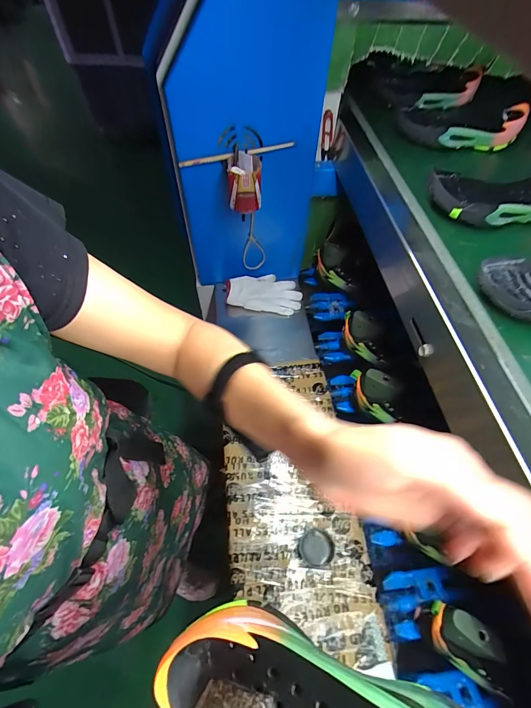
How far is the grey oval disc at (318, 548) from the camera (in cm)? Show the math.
Edges: (315, 528), (315, 568)
Real span ≈ 7.0 cm
Span in the image = 568 - 528 = 40 px
Focal length ≈ 330 px
Distance from the camera = focal length · real span / span in the image = 330 · 7.0 / 40 = 57.8 cm
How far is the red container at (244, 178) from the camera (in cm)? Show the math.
Edges: (242, 150), (243, 215)
Real span ≈ 12.8 cm
Span in the image = √((243 - 242)² + (215 - 150)²) = 65 px
Distance from the camera = focal length · real span / span in the image = 330 · 12.8 / 65 = 65.0 cm
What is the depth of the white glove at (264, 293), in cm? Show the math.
Edges: (225, 287), (302, 299)
Real span ≈ 20.7 cm
Span in the image = √((302 - 225)² + (299 - 287)²) = 78 px
Distance from the camera = focal length · real span / span in the image = 330 · 20.7 / 78 = 87.6 cm
